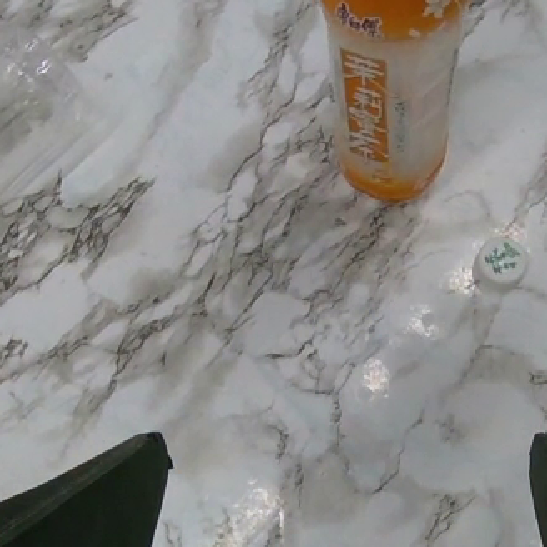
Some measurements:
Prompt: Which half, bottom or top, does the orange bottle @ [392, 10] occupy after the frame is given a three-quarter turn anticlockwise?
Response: bottom

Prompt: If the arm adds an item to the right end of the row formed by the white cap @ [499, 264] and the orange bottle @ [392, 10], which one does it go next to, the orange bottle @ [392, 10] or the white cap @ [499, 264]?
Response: the white cap

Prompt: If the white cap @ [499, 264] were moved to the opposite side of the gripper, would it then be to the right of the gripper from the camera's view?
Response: no

